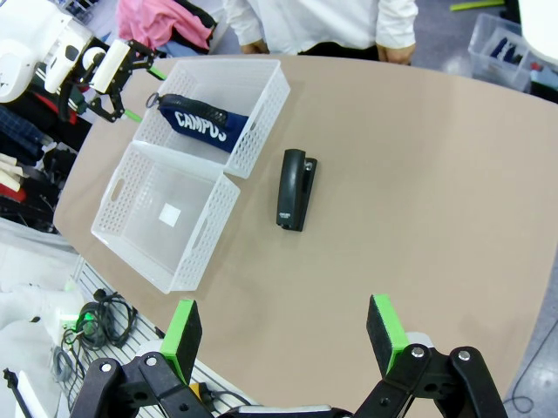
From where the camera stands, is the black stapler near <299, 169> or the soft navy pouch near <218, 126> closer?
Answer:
black stapler
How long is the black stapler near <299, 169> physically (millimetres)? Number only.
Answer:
114
